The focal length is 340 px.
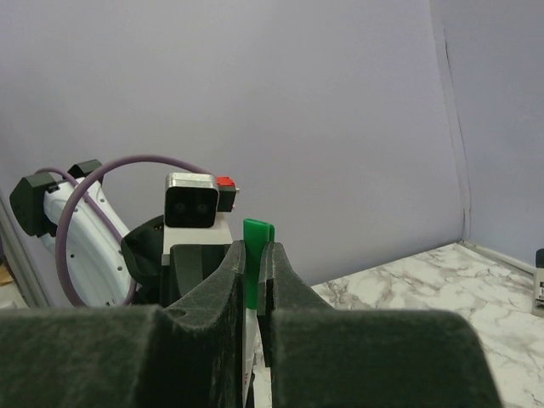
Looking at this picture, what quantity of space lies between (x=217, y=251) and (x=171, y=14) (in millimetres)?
589

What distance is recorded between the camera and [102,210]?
1.361ft

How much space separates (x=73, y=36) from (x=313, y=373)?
792mm

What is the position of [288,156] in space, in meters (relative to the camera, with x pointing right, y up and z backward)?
(0.034, 0.112, -0.769)

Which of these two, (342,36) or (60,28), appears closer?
(60,28)

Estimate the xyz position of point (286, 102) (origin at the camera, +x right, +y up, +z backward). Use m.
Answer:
(0.028, 0.227, -0.738)

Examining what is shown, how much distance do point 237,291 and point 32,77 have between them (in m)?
0.762

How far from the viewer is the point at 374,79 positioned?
0.761 meters

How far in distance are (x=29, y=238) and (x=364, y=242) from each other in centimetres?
76.4

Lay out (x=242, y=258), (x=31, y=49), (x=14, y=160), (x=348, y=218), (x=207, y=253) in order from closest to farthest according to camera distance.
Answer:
1. (x=242, y=258)
2. (x=207, y=253)
3. (x=31, y=49)
4. (x=14, y=160)
5. (x=348, y=218)

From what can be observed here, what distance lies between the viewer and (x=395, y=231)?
2.840ft

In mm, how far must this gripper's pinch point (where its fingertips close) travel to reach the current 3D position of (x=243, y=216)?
639

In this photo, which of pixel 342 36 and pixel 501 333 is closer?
pixel 501 333

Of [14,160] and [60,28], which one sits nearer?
[60,28]

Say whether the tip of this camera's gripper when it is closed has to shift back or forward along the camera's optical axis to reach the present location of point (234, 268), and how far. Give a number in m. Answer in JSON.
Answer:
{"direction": "back", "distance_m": 0.043}

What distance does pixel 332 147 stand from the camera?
0.782m

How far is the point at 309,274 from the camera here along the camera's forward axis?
85.2cm

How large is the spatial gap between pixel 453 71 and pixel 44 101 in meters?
0.890

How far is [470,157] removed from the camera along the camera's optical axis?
2.633 ft

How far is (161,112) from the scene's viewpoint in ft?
2.282

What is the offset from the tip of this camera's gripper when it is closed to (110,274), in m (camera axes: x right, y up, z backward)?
(-0.182, -0.063, -0.238)

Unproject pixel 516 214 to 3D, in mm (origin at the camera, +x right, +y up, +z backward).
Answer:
(523, -20, -712)

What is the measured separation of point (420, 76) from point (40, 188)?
78.4 cm

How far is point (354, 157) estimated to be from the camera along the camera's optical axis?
0.797 metres

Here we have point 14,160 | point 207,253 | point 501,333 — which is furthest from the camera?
point 14,160

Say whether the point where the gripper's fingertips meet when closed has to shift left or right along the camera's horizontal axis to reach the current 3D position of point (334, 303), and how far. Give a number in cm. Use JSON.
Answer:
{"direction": "right", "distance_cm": 14.0}

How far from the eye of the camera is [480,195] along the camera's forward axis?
0.803 meters
